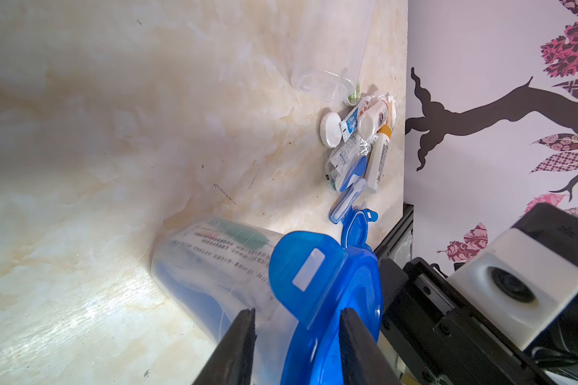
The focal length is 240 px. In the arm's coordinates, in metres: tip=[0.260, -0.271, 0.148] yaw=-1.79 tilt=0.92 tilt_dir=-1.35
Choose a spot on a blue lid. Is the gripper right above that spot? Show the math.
Blue lid: pixel (324, 278)
Where the gripper would land: (279, 314)
Error right in the picture ~ 0.012 m
Error up in the picture ~ 0.015 m
Picture right, in the arm's axes = (cos(yaw), sin(yaw)) = (cos(-1.79), sin(-1.79)) = (-0.217, -0.976)
Picture up, in the arm's axes = (-sin(yaw), cos(yaw)) = (0.976, -0.217)
Move = error right * picture right + error up * picture up = 0.012 * (-0.217, -0.976) + 0.015 * (0.976, -0.217) = (0.012, -0.015) m
Target = tip + move = (0.260, -0.271) + (0.012, -0.015) = (0.272, -0.286) m
Distance to move = sqrt(0.012**2 + (-0.015)**2) = 0.019 m
Lined up (within 0.02 m)? 0.019 < 0.02, so yes
